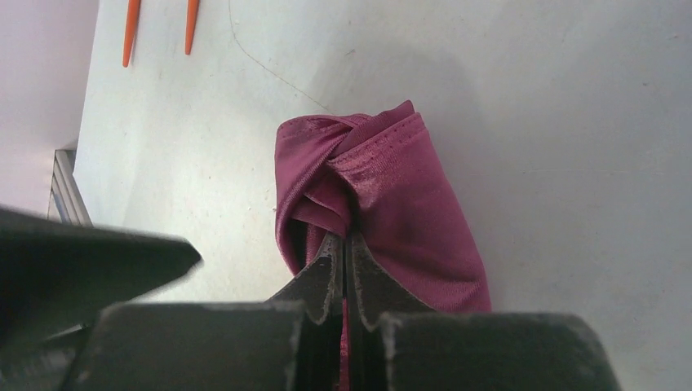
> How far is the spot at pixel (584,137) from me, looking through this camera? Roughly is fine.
10 cm
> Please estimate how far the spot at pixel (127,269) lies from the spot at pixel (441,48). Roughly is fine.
13 cm
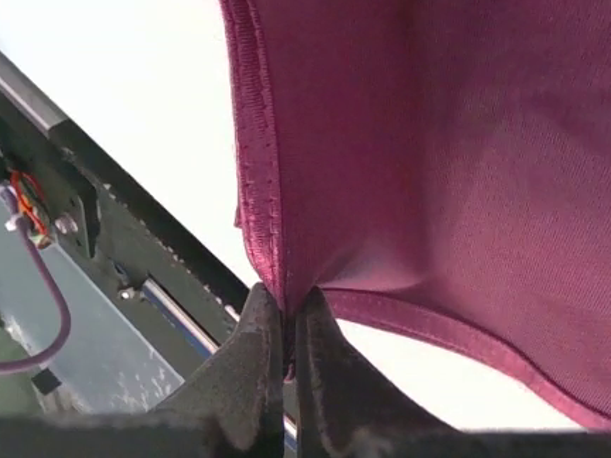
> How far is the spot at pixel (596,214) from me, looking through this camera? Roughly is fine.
14 cm
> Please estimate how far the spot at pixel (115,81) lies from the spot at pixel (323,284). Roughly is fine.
16 cm
